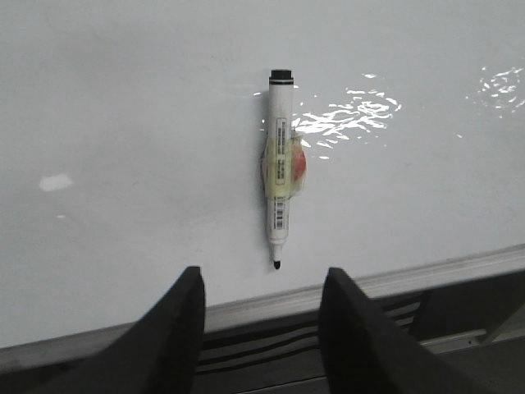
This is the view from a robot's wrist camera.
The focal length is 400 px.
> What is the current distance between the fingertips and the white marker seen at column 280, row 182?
My estimate: 148 mm.
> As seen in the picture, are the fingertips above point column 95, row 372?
Yes.
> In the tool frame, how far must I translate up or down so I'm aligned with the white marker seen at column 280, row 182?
You'd move 21 mm down.
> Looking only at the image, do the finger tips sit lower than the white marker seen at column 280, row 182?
Yes.
